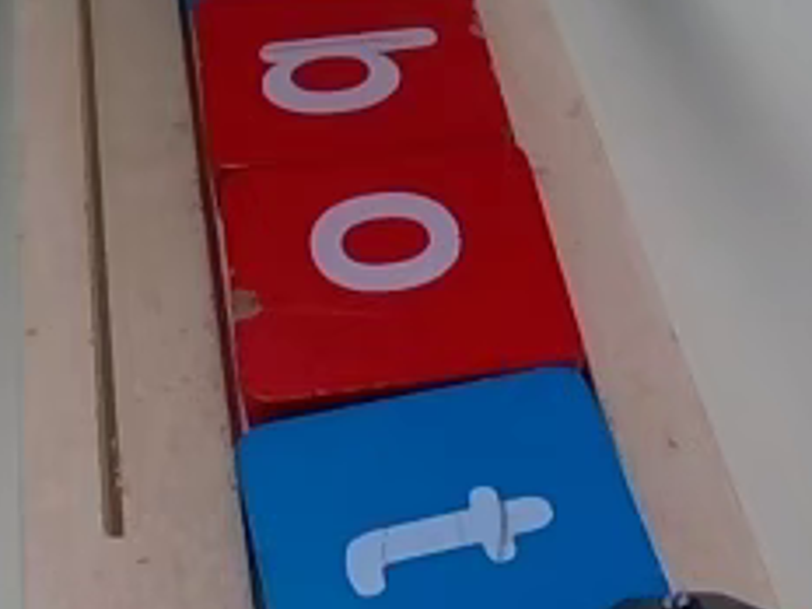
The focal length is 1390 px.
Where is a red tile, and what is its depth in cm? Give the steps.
Position in the image: (383, 271)
Opposite edges: (233, 299), (550, 243)
Size in the image = √((550 − 233)² + (299 − 243)²) = 322 px
Physical size ≈ 3.1 cm
Depth = focal length × physical size ÷ size in the image = 1390 × 3.1 ÷ 322 = 13.4 cm
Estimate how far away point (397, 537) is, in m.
0.115
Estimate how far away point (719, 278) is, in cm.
15.8
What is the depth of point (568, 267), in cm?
14.4
